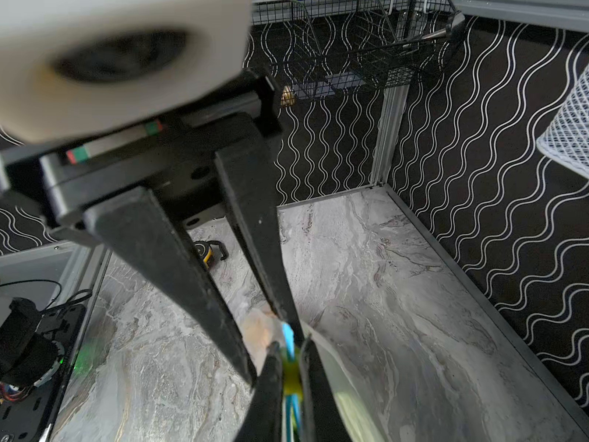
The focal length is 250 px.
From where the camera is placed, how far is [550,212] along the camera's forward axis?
1.189 feet

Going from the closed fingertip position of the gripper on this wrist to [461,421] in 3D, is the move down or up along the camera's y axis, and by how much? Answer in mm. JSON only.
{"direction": "down", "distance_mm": 206}

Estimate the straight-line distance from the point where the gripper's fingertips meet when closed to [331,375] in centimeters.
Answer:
32.0

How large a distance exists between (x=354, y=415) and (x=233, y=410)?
17.2cm

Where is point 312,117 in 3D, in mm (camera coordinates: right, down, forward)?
(43, -233, 587)

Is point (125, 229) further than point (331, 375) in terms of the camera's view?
No

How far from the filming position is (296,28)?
1.500 feet

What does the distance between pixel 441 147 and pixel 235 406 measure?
0.587 meters

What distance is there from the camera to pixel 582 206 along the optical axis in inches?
12.87

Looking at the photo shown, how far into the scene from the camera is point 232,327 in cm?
9.9

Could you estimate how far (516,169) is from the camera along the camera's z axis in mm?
394

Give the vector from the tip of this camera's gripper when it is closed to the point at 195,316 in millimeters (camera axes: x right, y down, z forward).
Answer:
(-34, -15, -4)

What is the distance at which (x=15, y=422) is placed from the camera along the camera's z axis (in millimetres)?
356

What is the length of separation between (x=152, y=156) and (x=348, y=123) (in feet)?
1.999

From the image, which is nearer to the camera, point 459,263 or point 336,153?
point 459,263

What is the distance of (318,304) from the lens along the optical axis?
1.533 feet

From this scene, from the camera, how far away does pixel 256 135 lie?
0.312 feet

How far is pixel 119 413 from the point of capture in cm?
36.7

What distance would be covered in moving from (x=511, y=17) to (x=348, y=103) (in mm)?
314

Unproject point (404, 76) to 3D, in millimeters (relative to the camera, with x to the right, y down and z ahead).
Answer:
(250, -307, 555)

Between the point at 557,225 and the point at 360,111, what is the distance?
1.387 feet

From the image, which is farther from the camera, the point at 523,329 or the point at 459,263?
the point at 459,263

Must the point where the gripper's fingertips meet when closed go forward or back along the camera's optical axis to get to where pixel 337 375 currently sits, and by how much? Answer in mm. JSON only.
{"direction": "forward", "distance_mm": 271}

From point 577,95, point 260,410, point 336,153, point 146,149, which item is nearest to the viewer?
point 260,410

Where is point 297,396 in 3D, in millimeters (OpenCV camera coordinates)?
(1, 53, 81)

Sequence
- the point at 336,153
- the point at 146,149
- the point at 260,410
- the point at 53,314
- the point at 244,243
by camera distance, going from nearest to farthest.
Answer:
1. the point at 260,410
2. the point at 146,149
3. the point at 244,243
4. the point at 53,314
5. the point at 336,153

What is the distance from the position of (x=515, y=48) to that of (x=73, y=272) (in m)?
0.899
